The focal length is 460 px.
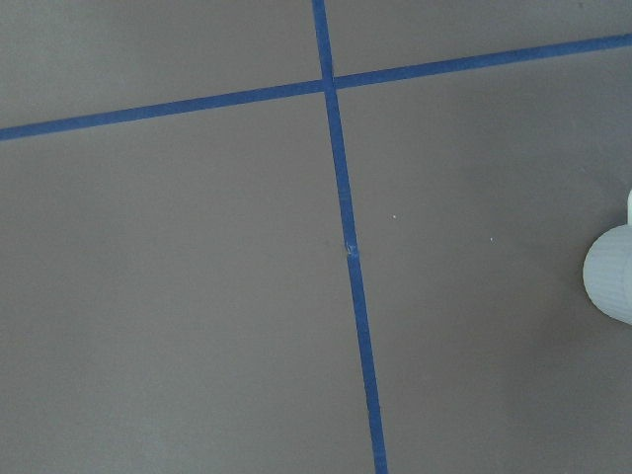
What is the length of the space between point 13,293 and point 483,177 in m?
0.397

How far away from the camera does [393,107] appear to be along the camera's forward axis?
36.9cm

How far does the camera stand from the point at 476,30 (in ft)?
1.198

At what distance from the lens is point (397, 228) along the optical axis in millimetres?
370

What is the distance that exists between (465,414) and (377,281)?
0.420 feet

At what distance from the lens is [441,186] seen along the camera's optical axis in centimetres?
36.8

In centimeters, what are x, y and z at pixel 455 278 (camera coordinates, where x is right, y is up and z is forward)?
(11.2, -3.2, 36.9)

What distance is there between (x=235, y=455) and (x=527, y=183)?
0.323 meters

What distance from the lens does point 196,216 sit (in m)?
0.375

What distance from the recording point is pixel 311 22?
1.213 feet

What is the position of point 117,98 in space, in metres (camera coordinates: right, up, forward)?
(-0.163, 0.116, 0.376)

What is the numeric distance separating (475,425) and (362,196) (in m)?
0.206

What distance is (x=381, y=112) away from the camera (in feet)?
1.210

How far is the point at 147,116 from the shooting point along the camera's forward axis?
375 millimetres

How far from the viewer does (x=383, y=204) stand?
0.370 m

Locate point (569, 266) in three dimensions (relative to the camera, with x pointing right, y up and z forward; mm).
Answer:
(202, -21, 366)

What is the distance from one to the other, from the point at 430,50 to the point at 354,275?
7.46 inches

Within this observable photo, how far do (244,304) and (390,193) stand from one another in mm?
149
